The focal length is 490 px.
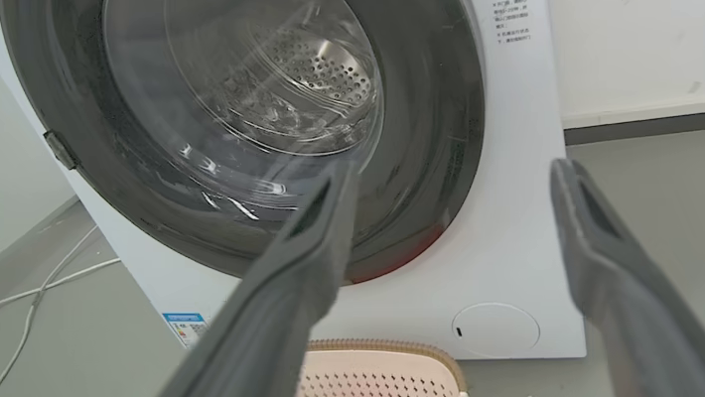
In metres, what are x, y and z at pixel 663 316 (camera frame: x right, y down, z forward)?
(0.045, 0.018, 0.066)

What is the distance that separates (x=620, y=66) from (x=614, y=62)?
16 mm

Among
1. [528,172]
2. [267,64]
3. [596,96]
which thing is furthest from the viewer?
[596,96]

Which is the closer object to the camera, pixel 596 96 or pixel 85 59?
pixel 85 59

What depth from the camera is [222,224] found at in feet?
2.023

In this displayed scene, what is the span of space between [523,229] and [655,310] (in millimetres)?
488

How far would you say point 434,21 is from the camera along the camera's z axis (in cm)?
36.7

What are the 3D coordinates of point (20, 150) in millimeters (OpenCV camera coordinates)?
(-844, -129, 1404)

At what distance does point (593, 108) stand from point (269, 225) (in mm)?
787

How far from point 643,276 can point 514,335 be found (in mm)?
619

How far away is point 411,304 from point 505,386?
185 mm

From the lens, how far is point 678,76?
911 mm

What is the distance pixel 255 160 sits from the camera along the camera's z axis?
25.30 inches

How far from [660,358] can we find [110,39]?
0.596m

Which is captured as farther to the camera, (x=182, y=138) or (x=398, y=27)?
(x=182, y=138)

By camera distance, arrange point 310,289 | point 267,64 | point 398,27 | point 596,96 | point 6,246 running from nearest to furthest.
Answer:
point 310,289 < point 398,27 < point 267,64 < point 596,96 < point 6,246

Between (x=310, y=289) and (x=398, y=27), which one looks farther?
(x=398, y=27)

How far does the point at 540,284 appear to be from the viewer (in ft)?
1.890

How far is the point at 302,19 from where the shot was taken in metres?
0.517

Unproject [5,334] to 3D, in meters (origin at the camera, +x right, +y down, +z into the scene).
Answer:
(-0.731, 0.286, 1.202)

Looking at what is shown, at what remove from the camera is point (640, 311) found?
69 mm

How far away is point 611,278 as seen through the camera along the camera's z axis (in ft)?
0.247

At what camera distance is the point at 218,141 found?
640 mm
